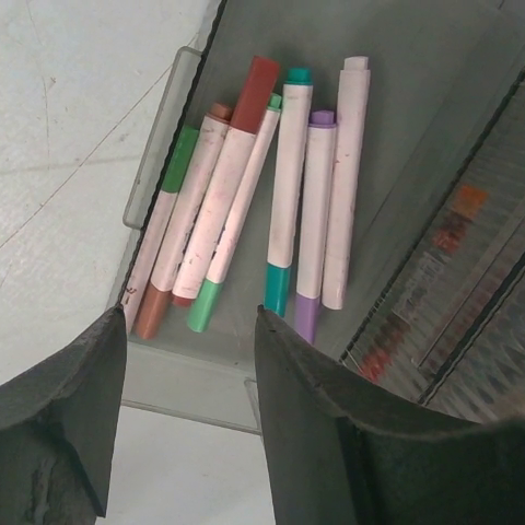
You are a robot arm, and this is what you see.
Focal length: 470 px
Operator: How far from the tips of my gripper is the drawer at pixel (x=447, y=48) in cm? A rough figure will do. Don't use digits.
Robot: eighteen centimetres
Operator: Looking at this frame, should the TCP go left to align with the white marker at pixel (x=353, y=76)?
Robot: no
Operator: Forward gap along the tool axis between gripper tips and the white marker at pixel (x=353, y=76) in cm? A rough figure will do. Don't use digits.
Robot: eleven centimetres
